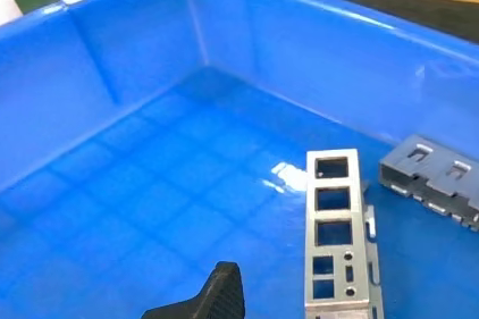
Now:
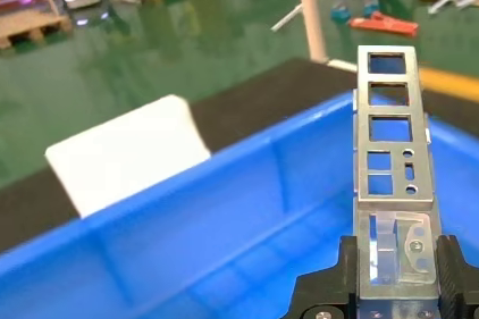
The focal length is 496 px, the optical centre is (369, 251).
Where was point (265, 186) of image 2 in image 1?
[77, 70]
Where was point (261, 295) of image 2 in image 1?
[83, 192]
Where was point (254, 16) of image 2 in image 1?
out of view
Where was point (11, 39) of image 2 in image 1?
out of view
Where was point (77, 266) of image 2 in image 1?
out of view
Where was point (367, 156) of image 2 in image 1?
moved
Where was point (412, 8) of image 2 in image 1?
out of view
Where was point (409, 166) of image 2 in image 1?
moved
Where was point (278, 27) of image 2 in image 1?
out of view
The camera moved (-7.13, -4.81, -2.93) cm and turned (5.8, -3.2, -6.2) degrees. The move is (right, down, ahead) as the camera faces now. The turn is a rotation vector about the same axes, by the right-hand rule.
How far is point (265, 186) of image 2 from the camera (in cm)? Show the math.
Same point in image 1: (77, 70)
Lens distortion: small
Without the rotation = (77, 70) rotated by (-5.8, 3.2, 6.2) degrees = (139, 102)
Parallax in x = 139 - 265 = -126 px
Pixels from centre = 139 - 369 = -230 px
Depth = (focal length * move right - pixels from centre * move ahead) / parallax = (496 * (-7.13) - (-230) * (-2.93)) / (-126) = (-3536.48 - 673.9) / (-126) = -4210.38 / (-126) = 33.4 cm
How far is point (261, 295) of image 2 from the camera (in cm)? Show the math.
Same point in image 1: (83, 192)
Lens distortion: small
Without the rotation = (83, 192) rotated by (-5.8, 3.2, 6.2) degrees = (126, 216)
Parallax in x = 126 - 261 = -135 px
Pixels from centre = 126 - 369 = -243 px
Depth = (focal length * move right - pixels from centre * move ahead) / parallax = (496 * (-7.13) - (-243) * (-2.93)) / (-135) = (-3536.48 - 711.99) / (-135) = -4248.47 / (-135) = 31.5 cm
